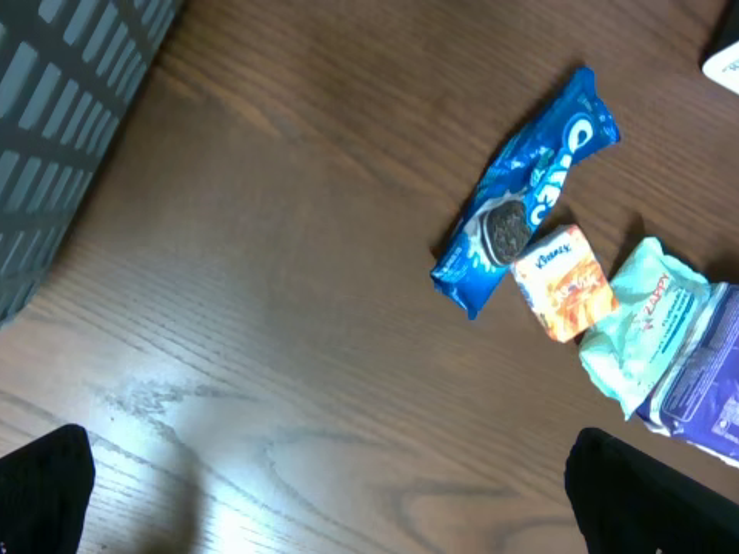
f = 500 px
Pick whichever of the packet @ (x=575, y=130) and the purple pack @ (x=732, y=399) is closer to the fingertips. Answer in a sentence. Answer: For the packet @ (x=575, y=130) versus the purple pack @ (x=732, y=399), the item nearer the tool tip is the packet.
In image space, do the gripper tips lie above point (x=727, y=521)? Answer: Yes.
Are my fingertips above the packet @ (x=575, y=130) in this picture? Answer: No.
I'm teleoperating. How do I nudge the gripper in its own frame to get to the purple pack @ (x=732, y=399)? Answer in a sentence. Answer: Using the gripper's own axes, the move from the fingertips to the purple pack @ (x=732, y=399) is 28.6 cm to the right, 15.9 cm down and 20.6 cm forward.
